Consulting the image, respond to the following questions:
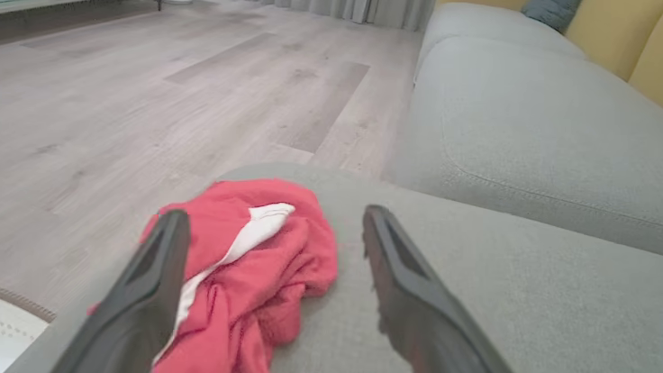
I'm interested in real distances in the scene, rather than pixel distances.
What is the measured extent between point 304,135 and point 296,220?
3.795ft

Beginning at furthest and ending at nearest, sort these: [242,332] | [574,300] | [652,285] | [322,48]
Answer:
[322,48]
[652,285]
[574,300]
[242,332]

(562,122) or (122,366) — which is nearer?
(122,366)

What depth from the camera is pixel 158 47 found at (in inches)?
82.90

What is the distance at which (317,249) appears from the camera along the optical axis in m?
0.34

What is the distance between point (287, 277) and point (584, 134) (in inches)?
25.88

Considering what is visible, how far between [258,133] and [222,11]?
2.17 m

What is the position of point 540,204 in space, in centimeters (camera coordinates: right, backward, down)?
(27.7, -62.8, 2.4)

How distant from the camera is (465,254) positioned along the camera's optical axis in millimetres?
390

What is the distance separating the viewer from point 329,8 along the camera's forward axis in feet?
12.15

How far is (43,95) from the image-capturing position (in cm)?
138.6

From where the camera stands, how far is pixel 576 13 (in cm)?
216.1

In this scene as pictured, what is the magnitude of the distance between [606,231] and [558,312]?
13.45 inches

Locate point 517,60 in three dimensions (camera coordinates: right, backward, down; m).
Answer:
(0.497, -1.252, -0.340)

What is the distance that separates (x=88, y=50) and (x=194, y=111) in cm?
82.6

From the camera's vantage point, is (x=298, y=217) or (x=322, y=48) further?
(x=322, y=48)

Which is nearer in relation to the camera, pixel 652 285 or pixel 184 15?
pixel 652 285

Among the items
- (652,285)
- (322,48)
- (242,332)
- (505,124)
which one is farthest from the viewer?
(322,48)

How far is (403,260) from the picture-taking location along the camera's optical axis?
0.09m

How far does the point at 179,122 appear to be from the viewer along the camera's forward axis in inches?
54.69

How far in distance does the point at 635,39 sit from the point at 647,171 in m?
1.11

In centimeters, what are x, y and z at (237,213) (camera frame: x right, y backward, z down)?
(-7.0, -32.2, 2.0)

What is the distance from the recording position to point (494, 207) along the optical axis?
63.3 centimetres
